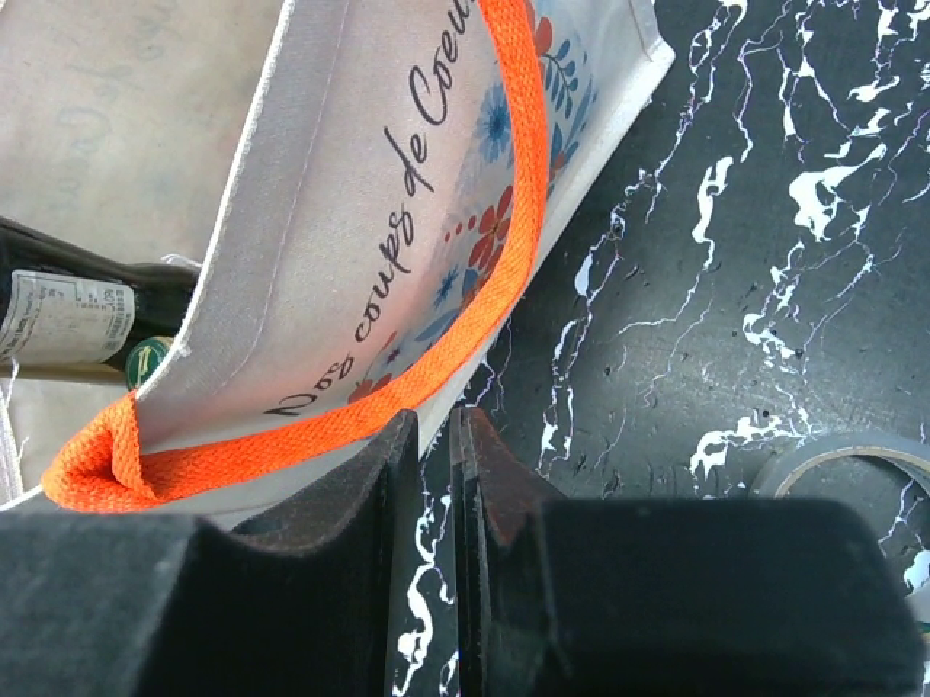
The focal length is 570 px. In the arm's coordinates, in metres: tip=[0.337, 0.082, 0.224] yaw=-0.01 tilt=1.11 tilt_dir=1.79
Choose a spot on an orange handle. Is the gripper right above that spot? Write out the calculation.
Orange handle: pixel (509, 260)
Spot straight below the gripper: (590, 440)
Offset right in the image ~ -0.003 m
Offset up in the image ~ 0.066 m
Image right, in the arm's axes = (cos(yaw), sin(yaw)) = (cos(-0.01), sin(-0.01)) = (1.000, -0.010)
Image up, in the arm's axes = (-sin(yaw), cos(yaw)) = (0.010, 1.000)
Move = offset right * image right + offset up * image up = -0.003 * (1.000, -0.010) + 0.066 * (0.010, 1.000) = (-0.002, 0.066) m
Goal = tip + move = (0.337, 0.082) + (-0.002, 0.066) = (0.335, 0.148) m
Distance to move = sqrt((-0.002)**2 + 0.066**2) = 0.066 m
Lined up (within 0.02 m)? 0.066 >= 0.02, so no
